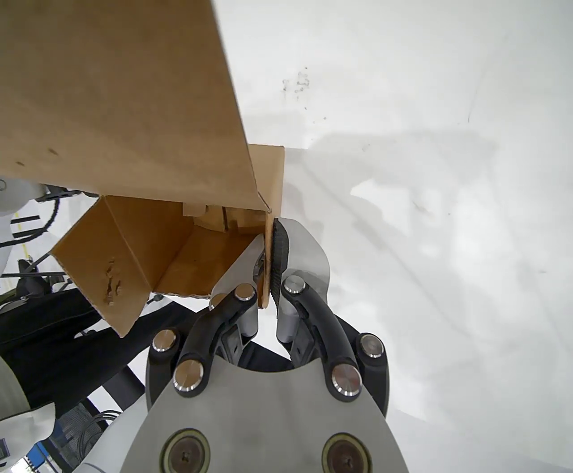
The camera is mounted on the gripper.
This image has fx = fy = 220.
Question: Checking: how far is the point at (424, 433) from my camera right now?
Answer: 201 millimetres from the camera.

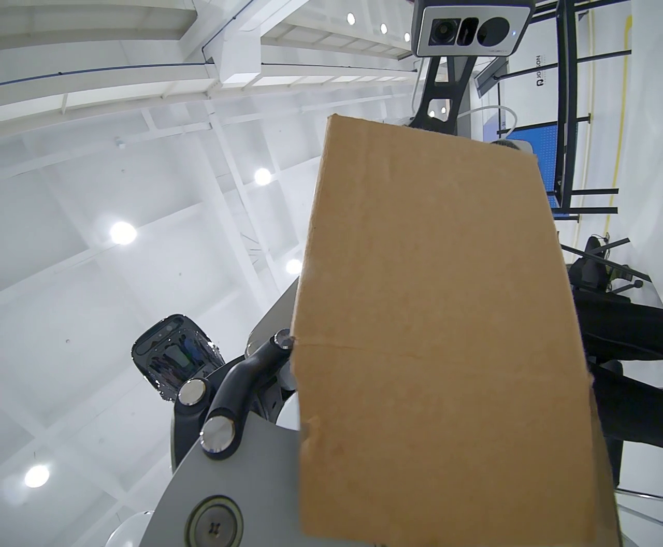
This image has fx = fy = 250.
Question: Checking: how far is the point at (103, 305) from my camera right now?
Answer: 2682 millimetres from the camera.

